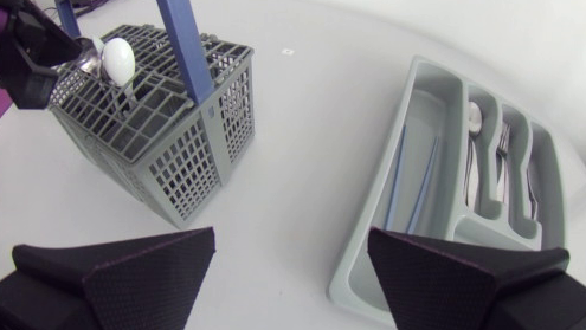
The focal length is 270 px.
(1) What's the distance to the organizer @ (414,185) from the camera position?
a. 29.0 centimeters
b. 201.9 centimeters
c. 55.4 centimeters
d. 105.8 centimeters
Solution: a. 29.0 centimeters
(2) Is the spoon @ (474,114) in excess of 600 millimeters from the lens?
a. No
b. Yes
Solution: a. No
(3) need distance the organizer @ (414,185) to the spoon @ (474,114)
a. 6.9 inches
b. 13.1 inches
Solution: a. 6.9 inches
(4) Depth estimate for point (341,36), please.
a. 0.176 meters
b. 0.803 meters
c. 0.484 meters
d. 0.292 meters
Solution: c. 0.484 meters
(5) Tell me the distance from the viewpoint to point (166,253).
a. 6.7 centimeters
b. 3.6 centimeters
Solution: a. 6.7 centimeters
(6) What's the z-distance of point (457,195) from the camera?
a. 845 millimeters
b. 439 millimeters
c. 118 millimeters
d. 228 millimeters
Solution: d. 228 millimeters
